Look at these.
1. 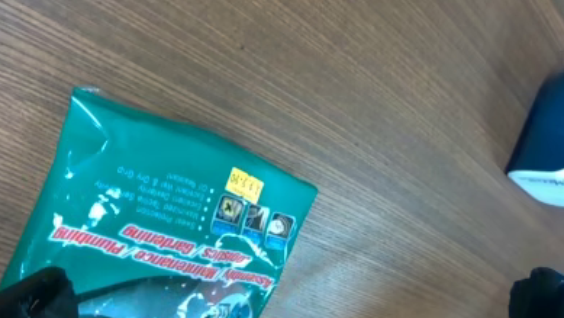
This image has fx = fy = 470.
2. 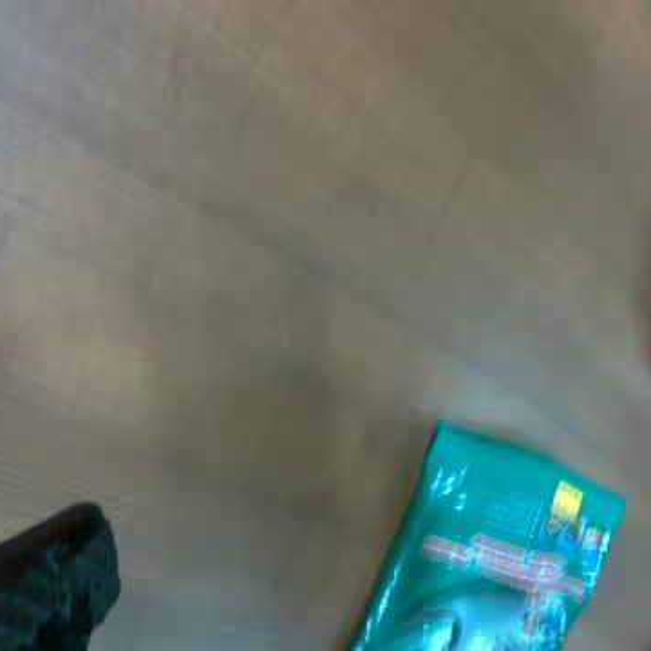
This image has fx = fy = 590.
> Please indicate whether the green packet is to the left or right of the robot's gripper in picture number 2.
Right
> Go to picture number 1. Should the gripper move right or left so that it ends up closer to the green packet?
Left
